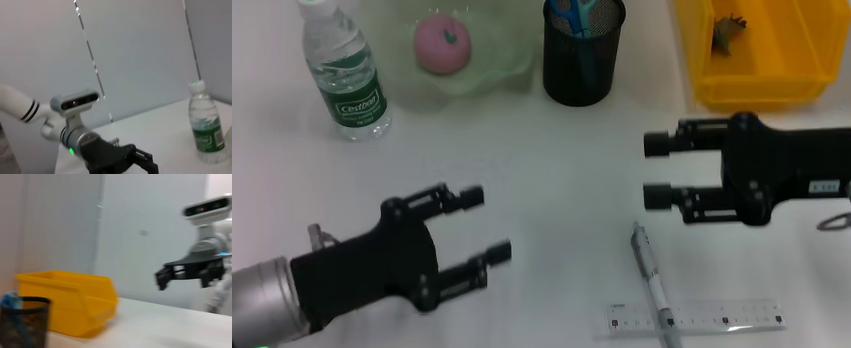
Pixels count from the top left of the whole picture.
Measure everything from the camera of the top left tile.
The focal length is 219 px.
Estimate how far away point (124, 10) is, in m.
0.818
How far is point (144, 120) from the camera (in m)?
0.811
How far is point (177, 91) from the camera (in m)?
0.913
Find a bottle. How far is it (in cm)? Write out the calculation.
Location: (203, 127)
Edge pixels: (197, 81), (213, 163)
Span in pixels = sqrt((213 - 197)^2 + (163 - 81)^2) = 84 px
True span ≈ 17.7 cm
Depth = focal length * true span / span in pixels = 219 * 17.7 / 84 = 46.1 cm
